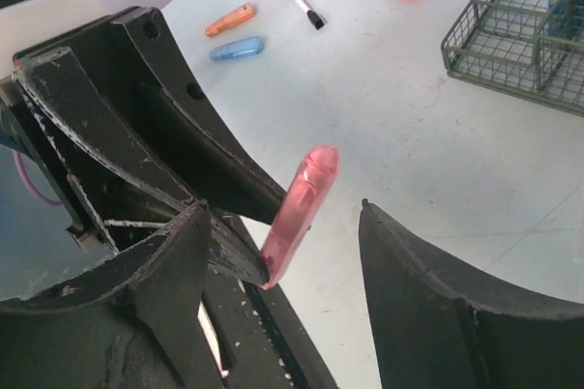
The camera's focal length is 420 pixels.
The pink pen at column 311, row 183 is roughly 1 centimetre across.
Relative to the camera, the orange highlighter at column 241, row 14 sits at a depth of 63 centimetres.
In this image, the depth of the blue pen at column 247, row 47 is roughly 59 centimetres.
